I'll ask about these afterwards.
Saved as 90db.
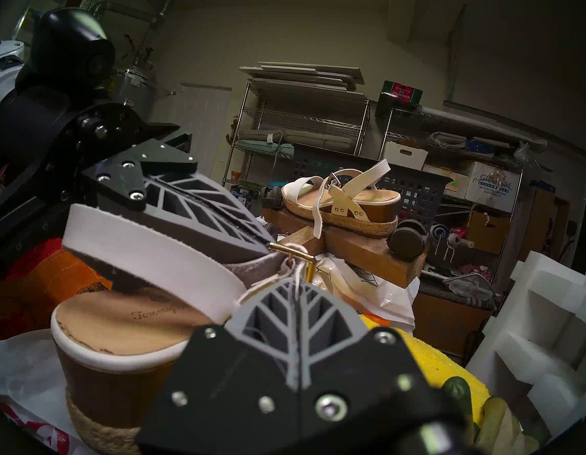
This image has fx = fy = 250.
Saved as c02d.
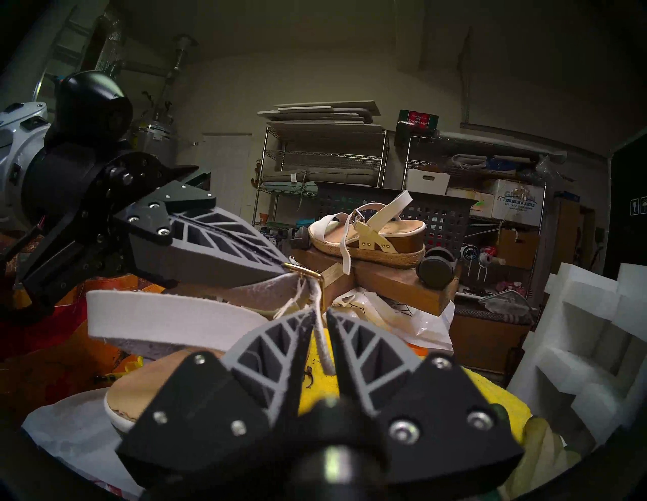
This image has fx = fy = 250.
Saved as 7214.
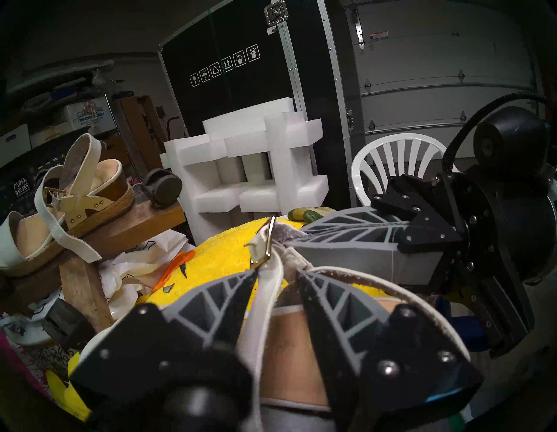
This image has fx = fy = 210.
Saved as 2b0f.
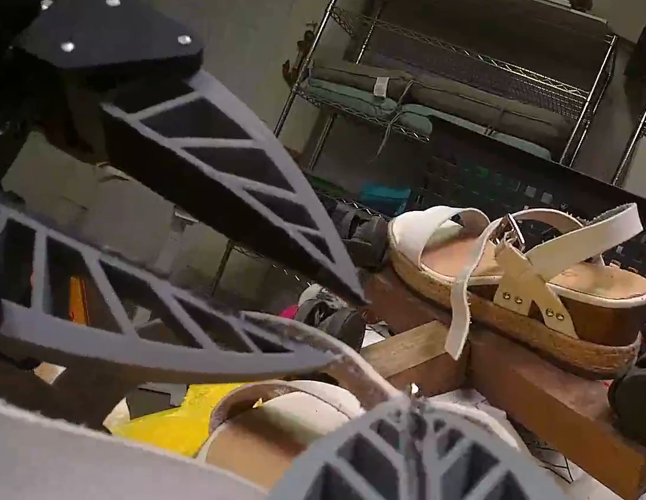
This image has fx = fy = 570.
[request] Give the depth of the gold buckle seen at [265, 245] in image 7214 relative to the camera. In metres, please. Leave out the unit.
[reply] 0.14
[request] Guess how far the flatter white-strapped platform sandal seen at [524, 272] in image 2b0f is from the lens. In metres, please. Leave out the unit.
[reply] 0.35
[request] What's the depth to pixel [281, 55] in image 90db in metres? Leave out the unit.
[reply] 2.60
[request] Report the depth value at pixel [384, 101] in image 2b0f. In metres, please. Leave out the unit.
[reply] 2.42
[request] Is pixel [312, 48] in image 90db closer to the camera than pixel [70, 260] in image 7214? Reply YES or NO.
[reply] NO.
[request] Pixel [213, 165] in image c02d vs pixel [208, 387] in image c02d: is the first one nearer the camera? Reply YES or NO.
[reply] NO.
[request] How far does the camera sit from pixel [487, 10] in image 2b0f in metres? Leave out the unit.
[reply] 2.32
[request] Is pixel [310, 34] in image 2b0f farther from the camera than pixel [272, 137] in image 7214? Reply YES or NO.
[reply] YES.
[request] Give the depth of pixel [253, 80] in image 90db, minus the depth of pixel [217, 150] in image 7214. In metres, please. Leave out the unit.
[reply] 1.38
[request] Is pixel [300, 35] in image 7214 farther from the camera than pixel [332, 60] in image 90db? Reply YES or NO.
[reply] NO.
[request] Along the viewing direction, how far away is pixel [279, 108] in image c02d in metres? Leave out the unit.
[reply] 2.28
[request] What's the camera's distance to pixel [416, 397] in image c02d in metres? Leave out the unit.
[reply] 0.06
